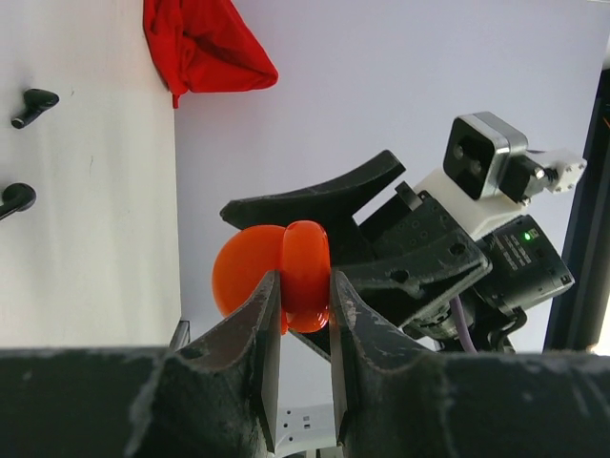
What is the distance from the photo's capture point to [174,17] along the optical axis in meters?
0.490

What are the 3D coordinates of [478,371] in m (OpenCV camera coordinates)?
(0.015, 0.013, 0.033)

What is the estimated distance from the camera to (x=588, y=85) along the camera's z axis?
33.01 inches

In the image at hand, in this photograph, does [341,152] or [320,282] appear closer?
[320,282]

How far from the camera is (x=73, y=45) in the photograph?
0.909ft

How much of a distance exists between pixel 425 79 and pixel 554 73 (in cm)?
30.8

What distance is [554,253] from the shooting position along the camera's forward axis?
0.824 ft

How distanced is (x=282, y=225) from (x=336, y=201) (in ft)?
0.128

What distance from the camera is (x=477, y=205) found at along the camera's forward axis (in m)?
0.226

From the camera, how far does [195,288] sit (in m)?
0.787

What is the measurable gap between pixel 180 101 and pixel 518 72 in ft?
2.345

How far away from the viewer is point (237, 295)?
16.2cm

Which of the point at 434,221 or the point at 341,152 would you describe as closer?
the point at 434,221

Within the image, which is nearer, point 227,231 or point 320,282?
point 320,282

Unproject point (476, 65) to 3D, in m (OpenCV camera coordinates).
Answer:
(0.351, -0.346, 0.783)

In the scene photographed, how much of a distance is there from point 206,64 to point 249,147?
20.0cm

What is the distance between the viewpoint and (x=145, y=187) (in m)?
0.473

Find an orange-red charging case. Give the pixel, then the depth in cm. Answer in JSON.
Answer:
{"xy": [305, 262], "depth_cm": 14.3}
